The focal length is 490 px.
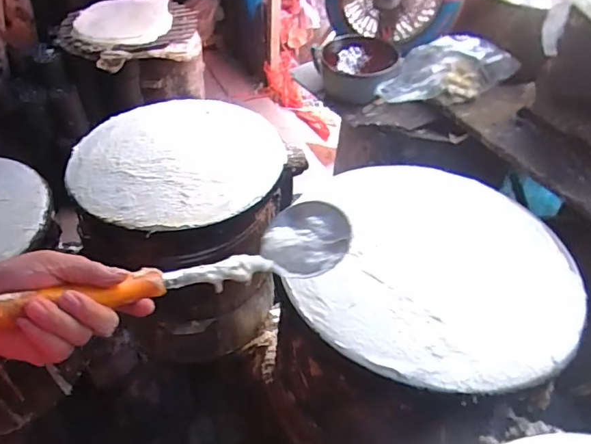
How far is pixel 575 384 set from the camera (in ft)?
3.489

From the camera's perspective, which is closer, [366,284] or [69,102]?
[366,284]

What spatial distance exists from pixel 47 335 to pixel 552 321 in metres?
0.573

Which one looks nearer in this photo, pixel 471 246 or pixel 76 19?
pixel 471 246

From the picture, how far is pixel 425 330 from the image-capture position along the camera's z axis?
61.1 centimetres

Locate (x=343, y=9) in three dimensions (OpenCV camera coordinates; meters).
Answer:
(0.090, -0.443, 1.056)

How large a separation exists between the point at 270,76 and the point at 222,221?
208.8 cm

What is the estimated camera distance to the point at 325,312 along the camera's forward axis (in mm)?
625

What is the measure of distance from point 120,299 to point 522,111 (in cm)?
84.8

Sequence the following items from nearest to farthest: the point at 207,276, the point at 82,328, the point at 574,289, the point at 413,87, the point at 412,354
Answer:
the point at 82,328
the point at 207,276
the point at 412,354
the point at 574,289
the point at 413,87

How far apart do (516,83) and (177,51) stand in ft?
3.672

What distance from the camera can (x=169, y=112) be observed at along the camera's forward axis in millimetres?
961

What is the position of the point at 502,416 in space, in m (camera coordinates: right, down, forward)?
(0.229, 0.223, 0.608)

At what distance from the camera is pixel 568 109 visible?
2.908 feet

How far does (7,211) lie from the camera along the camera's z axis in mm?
732

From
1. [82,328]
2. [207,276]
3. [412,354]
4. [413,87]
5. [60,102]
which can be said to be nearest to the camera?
[82,328]

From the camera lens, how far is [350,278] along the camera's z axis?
2.147ft

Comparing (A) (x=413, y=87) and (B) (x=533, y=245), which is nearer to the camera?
(B) (x=533, y=245)

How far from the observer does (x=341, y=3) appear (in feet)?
3.436

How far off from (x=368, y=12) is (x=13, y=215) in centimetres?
82.6

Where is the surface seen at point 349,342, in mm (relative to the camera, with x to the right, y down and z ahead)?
(59, 143, 600)

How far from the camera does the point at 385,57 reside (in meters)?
1.069

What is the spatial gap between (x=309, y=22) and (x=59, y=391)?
7.727 feet
